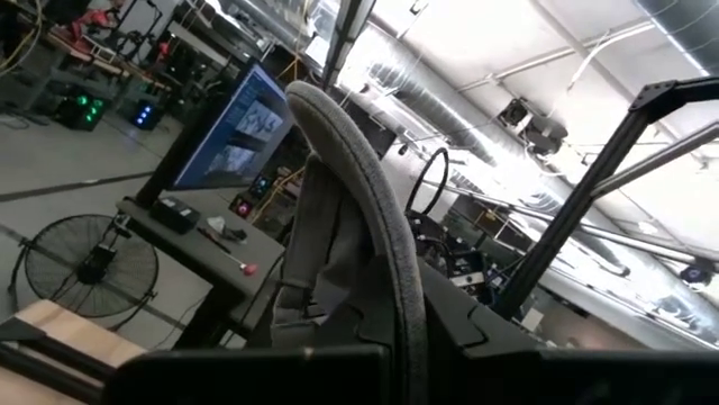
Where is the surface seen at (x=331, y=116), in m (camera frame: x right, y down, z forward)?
(-0.008, -0.023, 0.093)

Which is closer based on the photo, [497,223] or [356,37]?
[356,37]

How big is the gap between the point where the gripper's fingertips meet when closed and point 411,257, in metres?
0.029

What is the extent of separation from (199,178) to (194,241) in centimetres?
19.3

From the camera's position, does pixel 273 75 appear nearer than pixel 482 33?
Yes

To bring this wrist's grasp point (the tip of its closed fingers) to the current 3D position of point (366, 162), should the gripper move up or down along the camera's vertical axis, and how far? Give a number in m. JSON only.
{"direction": "up", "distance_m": 0.030}

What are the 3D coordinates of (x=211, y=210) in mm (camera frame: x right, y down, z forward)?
(-574, 18, 1384)

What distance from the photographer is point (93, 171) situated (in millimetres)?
3555

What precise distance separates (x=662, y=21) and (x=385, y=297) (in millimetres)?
2095

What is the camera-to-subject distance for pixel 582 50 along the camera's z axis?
2631 millimetres

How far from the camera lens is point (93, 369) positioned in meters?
0.644

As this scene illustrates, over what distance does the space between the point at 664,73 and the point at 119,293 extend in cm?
354.8

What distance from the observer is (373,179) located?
0.088m

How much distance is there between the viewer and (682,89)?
2.091 feet

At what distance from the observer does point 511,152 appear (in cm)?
434.0

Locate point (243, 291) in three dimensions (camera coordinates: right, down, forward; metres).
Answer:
(-0.335, 0.241, 1.022)

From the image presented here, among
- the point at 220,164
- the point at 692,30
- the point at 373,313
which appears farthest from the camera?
the point at 692,30

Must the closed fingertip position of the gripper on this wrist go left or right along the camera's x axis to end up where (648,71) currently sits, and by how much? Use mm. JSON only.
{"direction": "right", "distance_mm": 1937}

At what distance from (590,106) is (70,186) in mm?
4470

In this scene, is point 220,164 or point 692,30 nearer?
point 220,164

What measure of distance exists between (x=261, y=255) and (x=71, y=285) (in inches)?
42.27

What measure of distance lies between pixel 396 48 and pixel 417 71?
1.169 feet

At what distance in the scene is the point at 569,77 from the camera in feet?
9.807

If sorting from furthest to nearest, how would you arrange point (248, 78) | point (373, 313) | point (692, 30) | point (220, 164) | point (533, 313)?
point (533, 313), point (692, 30), point (220, 164), point (248, 78), point (373, 313)

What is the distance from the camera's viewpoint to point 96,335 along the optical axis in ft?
2.370

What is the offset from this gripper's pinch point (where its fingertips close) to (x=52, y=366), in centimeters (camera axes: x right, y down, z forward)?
(-53.1, 24.9, 49.6)

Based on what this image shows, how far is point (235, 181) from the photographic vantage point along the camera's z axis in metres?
1.470
